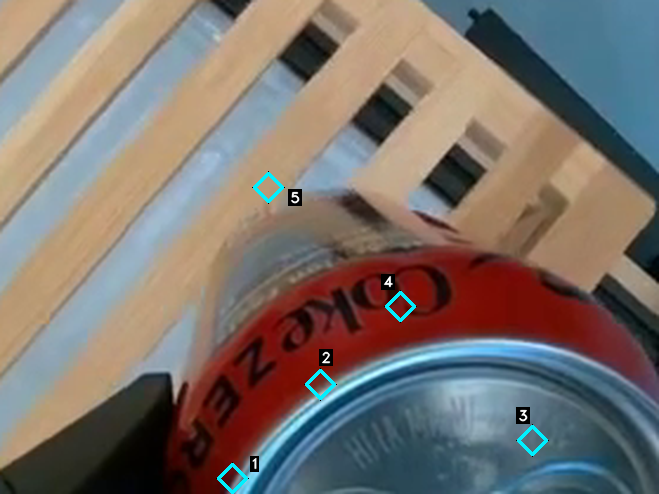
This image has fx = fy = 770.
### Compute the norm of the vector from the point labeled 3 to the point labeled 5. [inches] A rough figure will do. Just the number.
6

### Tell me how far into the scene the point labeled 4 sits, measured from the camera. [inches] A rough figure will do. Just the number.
3

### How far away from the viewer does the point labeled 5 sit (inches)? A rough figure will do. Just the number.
8

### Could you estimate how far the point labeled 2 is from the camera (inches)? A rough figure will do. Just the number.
3

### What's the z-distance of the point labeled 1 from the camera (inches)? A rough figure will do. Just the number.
3

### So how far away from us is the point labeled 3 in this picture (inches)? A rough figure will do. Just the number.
3

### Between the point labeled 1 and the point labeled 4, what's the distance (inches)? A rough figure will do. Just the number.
1

